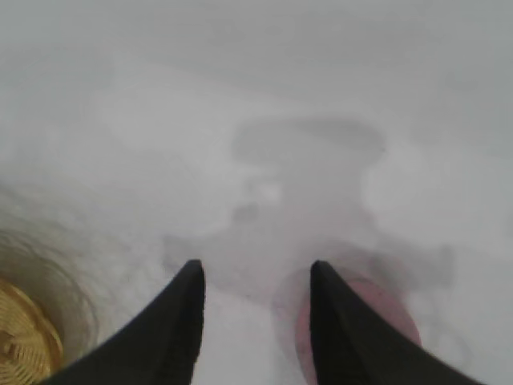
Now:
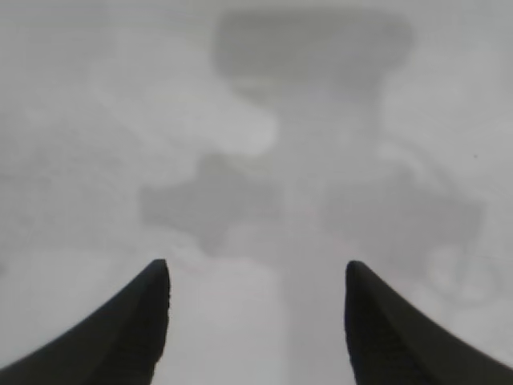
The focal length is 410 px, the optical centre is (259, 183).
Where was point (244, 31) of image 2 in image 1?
[402, 217]
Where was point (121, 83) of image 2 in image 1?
[284, 231]
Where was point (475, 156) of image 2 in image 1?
out of view
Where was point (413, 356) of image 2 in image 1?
on the gripper
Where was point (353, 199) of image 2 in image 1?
out of view
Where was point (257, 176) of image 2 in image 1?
hidden
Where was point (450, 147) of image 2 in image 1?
out of view
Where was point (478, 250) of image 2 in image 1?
out of view
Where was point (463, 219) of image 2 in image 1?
out of view
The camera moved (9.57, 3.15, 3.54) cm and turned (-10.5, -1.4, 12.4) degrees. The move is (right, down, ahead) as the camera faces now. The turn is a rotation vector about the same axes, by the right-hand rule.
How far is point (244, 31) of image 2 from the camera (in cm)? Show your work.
Match in image 1: (402, 217)
Lens distortion: small
Without the rotation = (402, 217) rotated by (10.5, 1.4, -12.4) degrees = (410, 109)
Parallax in x = 410 - 244 = 166 px
Pixels from centre = 410 - 259 = 151 px
Depth = (focal length * move right - pixels from centre * move ahead) / parallax = (410 * 9.57 - 151 * 3.54) / 166 = (3923.7 - 534.54) / 166 = 3389.16 / 166 = 20.4 cm
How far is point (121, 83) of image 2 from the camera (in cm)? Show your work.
Match in image 1: (284, 231)
Lens distortion: small
Without the rotation = (284, 231) rotated by (10.5, 1.4, -12.4) degrees = (296, 149)
Parallax in x = 296 - 121 = 175 px
Pixels from centre = 296 - 259 = 37 px
Depth = (focal length * move right - pixels from centre * move ahead) / parallax = (410 * 9.57 - 37 * 3.54) / 175 = (3923.7 - 130.98) / 175 = 3792.72 / 175 = 21.7 cm
